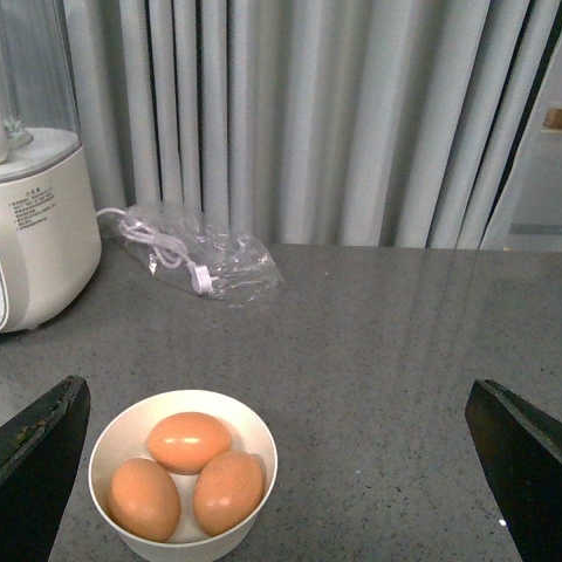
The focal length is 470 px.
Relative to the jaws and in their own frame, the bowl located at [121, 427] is 8.6 cm left, 17.6 cm down and 15.4 cm forward.
